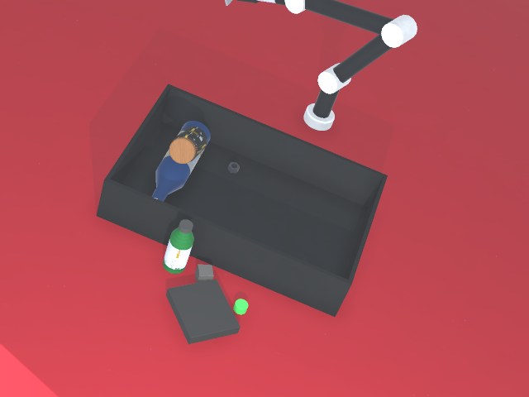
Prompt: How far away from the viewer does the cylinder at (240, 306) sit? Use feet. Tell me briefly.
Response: It's 7.3 ft away.

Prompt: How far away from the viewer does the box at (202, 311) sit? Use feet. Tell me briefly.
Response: It's 7.2 ft away.

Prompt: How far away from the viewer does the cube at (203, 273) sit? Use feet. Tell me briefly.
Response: It's 7.4 ft away.

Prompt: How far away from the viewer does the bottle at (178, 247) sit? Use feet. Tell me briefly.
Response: It's 7.2 ft away.

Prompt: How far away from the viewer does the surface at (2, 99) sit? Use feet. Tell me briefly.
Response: It's 8.2 ft away.

